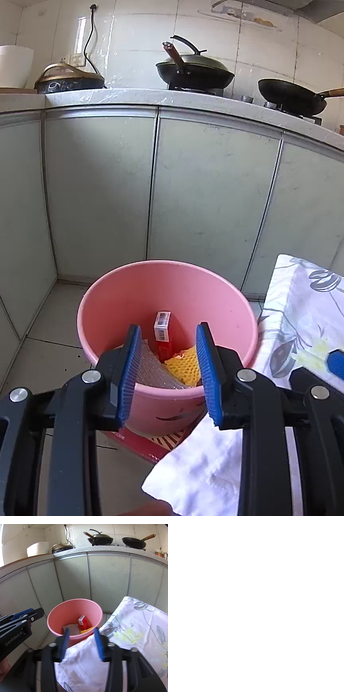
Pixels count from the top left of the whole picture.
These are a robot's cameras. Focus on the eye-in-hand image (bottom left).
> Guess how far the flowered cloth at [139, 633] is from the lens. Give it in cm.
21.1 centimeters
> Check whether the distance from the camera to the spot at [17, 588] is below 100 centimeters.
yes
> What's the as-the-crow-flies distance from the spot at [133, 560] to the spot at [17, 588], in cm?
96.6 centimeters
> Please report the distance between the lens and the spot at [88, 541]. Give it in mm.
945 millimeters
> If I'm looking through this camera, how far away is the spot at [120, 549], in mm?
493 millimeters
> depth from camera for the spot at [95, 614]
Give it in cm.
37.5 centimeters
